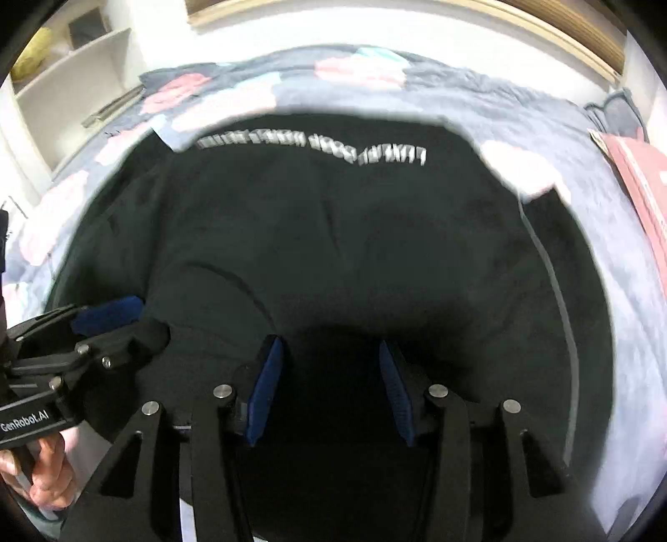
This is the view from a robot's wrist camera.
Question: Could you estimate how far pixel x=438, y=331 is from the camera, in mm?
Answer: about 111 mm

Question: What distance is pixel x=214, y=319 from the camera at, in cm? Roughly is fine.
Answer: about 12 cm

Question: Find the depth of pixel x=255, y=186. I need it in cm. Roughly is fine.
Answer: about 14 cm

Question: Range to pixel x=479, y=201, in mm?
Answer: about 133 mm

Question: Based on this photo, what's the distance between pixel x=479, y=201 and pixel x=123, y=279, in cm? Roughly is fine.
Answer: about 24 cm

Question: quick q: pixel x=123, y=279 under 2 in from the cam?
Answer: nope

